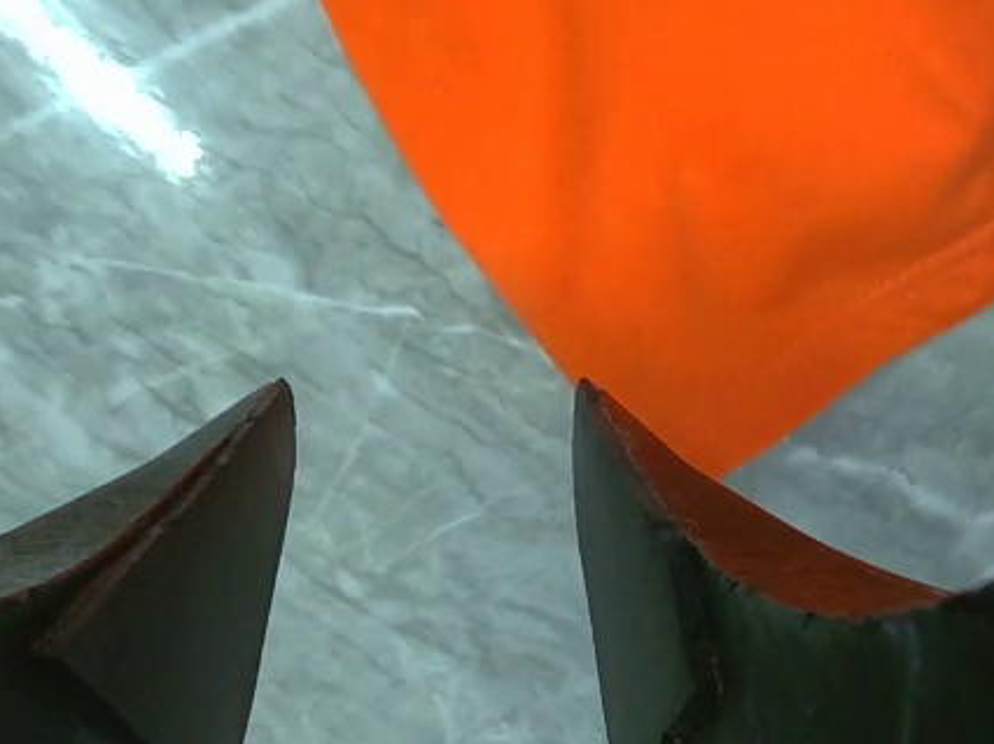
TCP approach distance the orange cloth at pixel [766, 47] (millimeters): 93
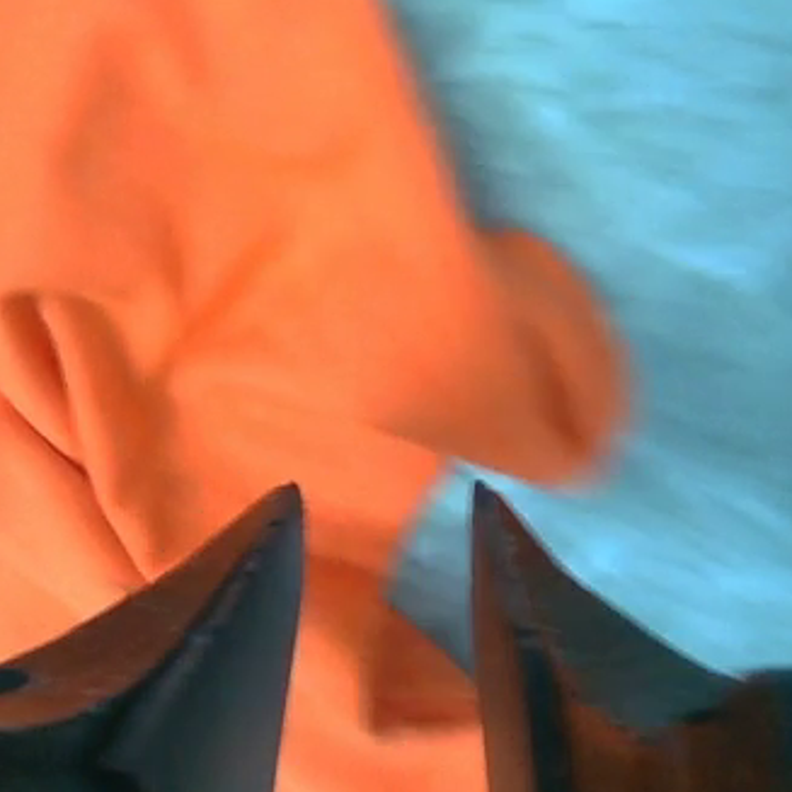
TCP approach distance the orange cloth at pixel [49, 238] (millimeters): 48
